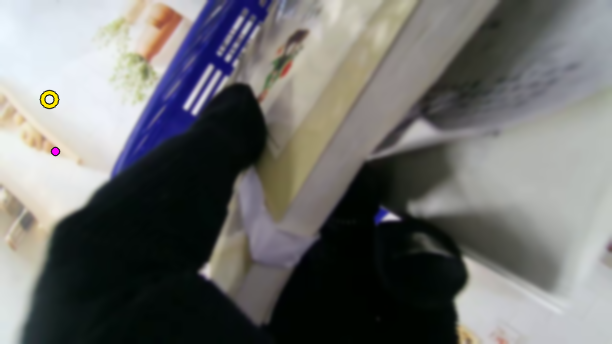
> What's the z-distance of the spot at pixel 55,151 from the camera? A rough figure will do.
0.66 m
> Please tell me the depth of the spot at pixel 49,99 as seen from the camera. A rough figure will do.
0.68 m
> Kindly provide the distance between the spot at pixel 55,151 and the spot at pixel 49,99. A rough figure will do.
0.15 m
